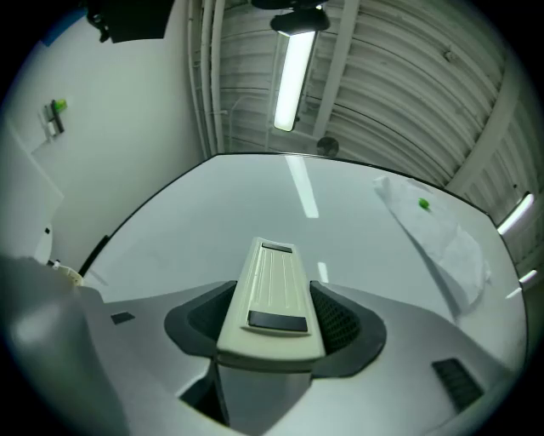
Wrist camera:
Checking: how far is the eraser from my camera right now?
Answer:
9.4 cm.
